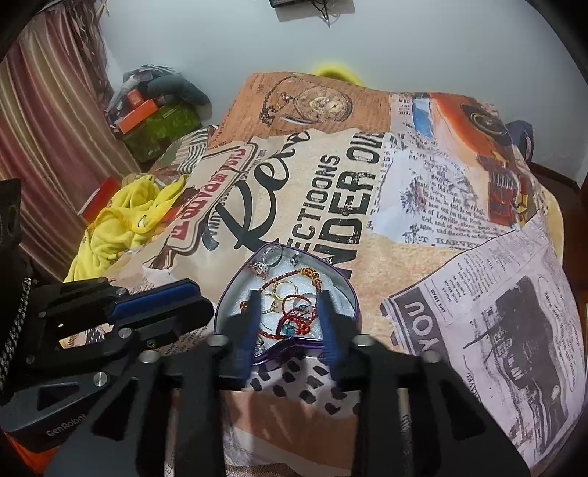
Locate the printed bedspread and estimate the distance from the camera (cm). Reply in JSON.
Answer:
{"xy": [405, 265], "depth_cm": 17.4}

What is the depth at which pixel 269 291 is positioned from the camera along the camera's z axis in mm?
175

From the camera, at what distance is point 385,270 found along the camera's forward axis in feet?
0.580

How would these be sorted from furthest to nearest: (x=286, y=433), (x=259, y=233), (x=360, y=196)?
(x=259, y=233) → (x=360, y=196) → (x=286, y=433)

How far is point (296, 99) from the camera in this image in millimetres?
442

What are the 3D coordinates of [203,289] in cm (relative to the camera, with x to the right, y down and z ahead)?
(-8.1, 4.6, 20.7)

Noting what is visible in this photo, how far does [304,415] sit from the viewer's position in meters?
0.116

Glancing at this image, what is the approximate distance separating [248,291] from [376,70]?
4.313ft

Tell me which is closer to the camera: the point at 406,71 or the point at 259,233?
the point at 259,233

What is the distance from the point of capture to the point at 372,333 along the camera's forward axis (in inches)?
6.02

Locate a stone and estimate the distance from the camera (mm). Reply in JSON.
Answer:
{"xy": [266, 259], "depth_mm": 189}

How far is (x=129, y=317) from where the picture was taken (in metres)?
0.090

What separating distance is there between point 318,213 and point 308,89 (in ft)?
1.334

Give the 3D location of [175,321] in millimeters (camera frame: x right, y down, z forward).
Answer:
(-55, 39, 97)

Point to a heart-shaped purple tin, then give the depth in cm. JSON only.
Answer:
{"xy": [225, 303], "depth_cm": 16.3}

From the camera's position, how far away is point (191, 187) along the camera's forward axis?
431 mm

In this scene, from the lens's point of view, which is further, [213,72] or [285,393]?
[213,72]

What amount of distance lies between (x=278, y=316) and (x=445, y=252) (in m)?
0.152

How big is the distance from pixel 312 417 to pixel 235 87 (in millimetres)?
1639

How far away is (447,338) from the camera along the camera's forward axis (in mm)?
125
